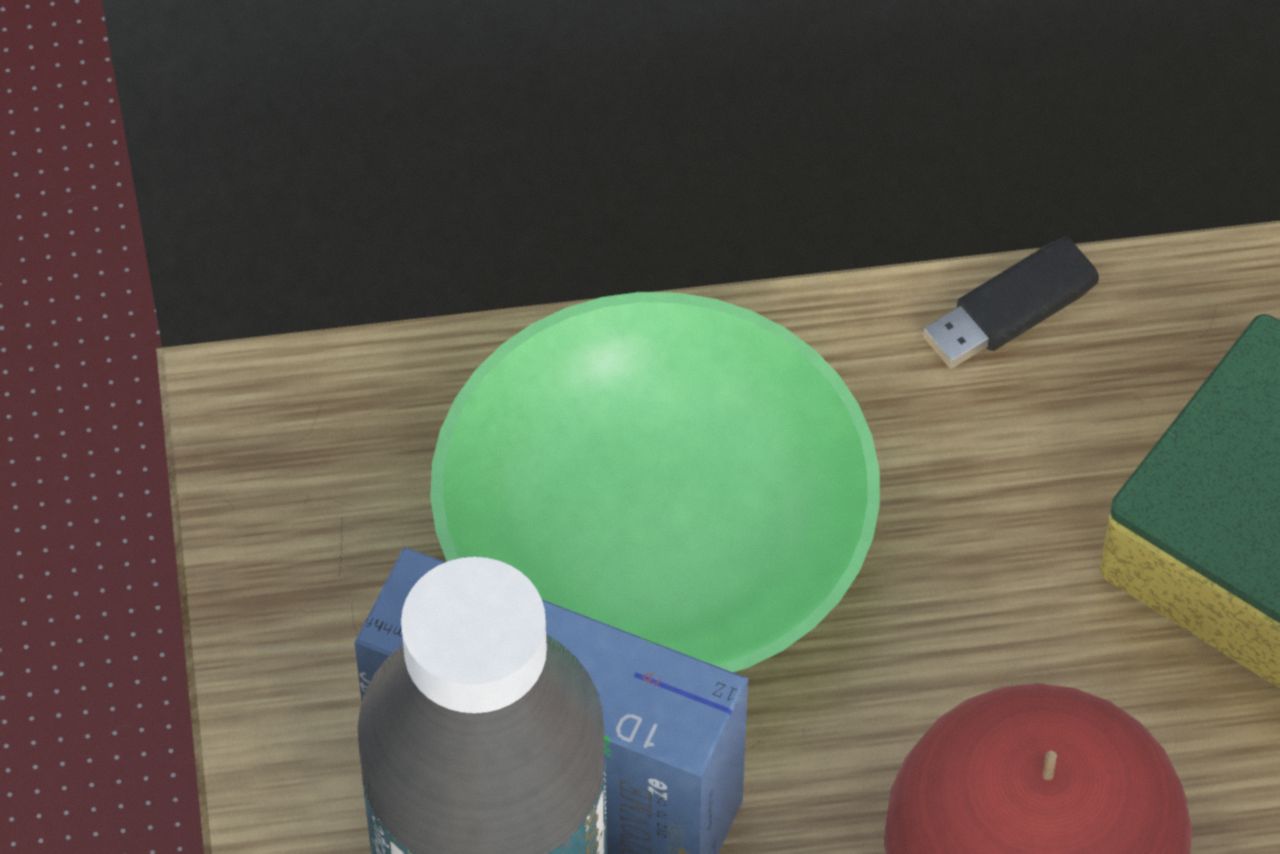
front-most of the point at column 317, row 598, the bottle at column 481, row 726: The bottle at column 481, row 726.
distance between the bottle at column 481, row 726 and the plug at column 1013, row 302: 265mm.
measured distance the bowl at column 664, row 473 to the point at column 359, row 14: 264mm.
